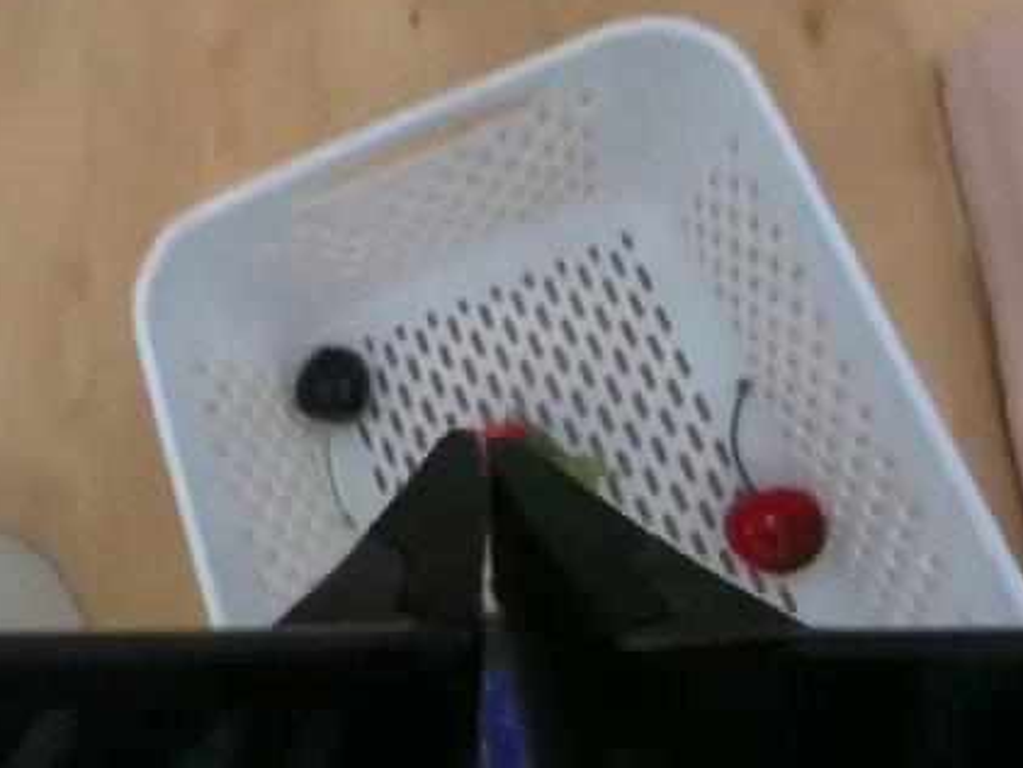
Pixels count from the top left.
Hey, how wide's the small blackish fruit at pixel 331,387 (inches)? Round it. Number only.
1
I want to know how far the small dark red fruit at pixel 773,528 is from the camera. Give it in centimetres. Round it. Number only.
21
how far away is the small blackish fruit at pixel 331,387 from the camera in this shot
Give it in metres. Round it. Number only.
0.24
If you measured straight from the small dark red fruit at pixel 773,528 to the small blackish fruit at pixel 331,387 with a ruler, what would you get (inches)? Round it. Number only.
5
